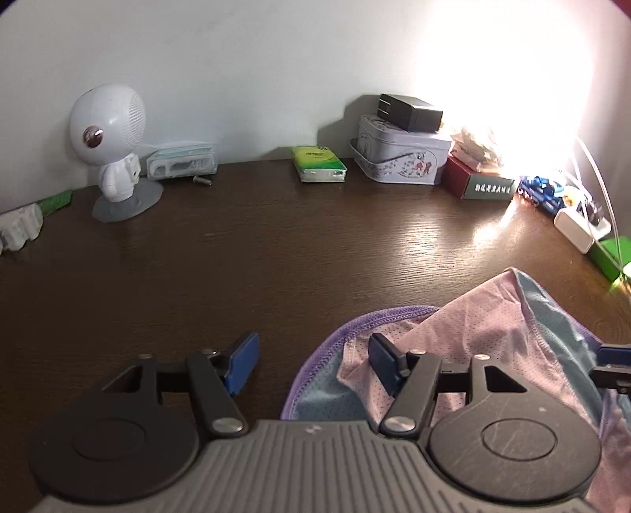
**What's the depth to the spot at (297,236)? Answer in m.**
0.245 metres.

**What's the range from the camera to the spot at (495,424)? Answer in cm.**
5.3 centimetres.

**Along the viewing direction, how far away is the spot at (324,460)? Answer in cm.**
4.9 centimetres.

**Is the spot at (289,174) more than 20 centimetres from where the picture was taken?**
Yes.

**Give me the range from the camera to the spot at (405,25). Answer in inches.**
10.2 inches.

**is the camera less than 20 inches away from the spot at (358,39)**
Yes.

